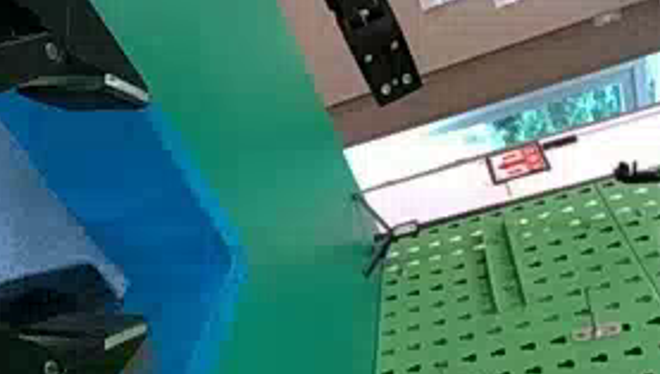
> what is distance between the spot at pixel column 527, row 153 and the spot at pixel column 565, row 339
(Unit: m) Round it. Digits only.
0.9
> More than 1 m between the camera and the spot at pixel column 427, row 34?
Yep
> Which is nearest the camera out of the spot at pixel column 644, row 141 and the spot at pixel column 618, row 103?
spot at pixel column 644, row 141
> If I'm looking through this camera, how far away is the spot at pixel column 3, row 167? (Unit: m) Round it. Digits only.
0.3
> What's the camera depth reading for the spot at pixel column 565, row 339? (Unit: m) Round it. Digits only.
0.8
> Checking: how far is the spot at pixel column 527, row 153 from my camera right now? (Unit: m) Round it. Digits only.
1.6
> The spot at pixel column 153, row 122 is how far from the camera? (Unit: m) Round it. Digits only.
0.3
